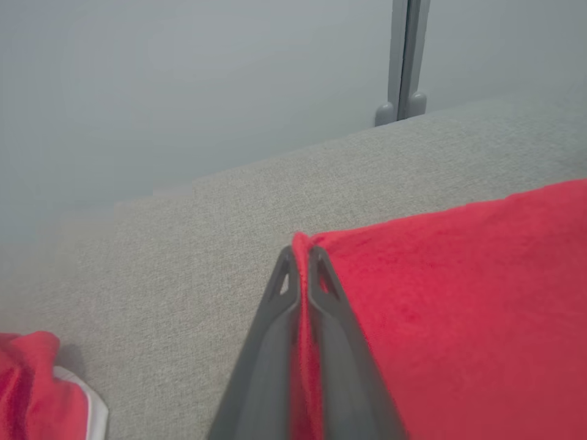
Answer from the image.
Determine whether the grey post near [409, 60] is located at a distance greater than 390 mm from the camera. Return a boolean.
=> True
How much distance separates the camera from the pale wall near [162, 91]?
=> About 467 mm
Depth to the spot at [125, 243], please.
=> About 250 mm
